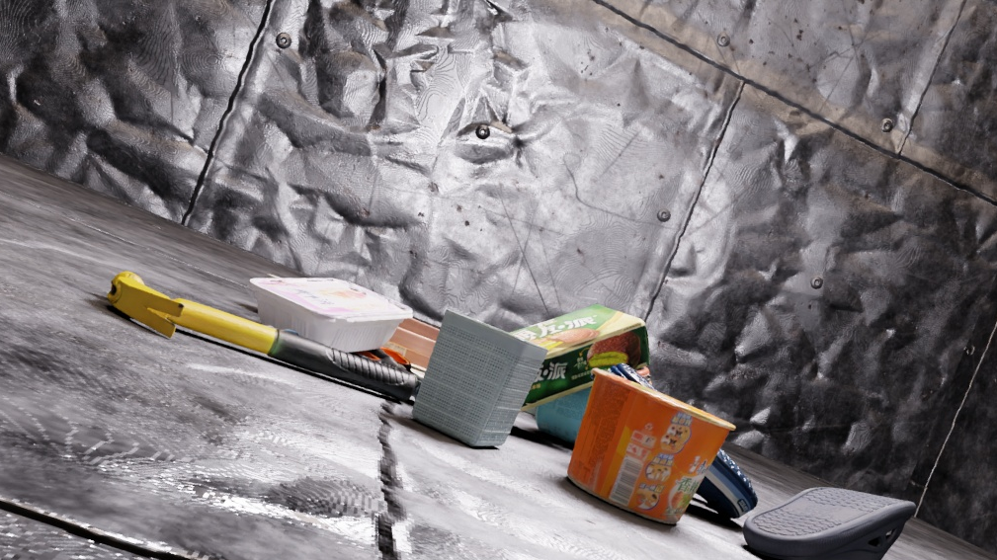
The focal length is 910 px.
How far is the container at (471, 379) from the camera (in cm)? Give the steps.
Opposite edges: (497, 327), (453, 438)
Actual size across the line of sight ≈ 11.7 cm
Size in the image = sqrt((497 - 453)^2 + (438 - 327)^2) = 119 px
Depth = focal length * actual size / size in the image = 910 * 11.7 / 119 = 89.5 cm
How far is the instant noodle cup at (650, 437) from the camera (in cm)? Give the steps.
Opposite edges: (592, 370), (731, 431)
Actual size across the line of sight ≈ 15.0 cm
Size in the image = sqrt((731 - 592)^2 + (431 - 370)^2) = 152 px
Depth = focal length * actual size / size in the image = 910 * 15.0 / 152 = 89.8 cm
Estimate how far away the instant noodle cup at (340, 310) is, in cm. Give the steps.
Opposite edges: (249, 282), (394, 334)
Actual size across the line of sight ≈ 18.6 cm
Size in the image = sqrt((394 - 249)^2 + (334 - 282)^2) = 154 px
Depth = focal length * actual size / size in the image = 910 * 18.6 / 154 = 109.9 cm
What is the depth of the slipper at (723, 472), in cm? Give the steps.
Opposite edges: (614, 365), (747, 513)
Actual size across the line of sight ≈ 22.7 cm
Size in the image = sqrt((747 - 614)^2 + (513 - 365)^2) = 199 px
Depth = focal length * actual size / size in the image = 910 * 22.7 / 199 = 103.8 cm
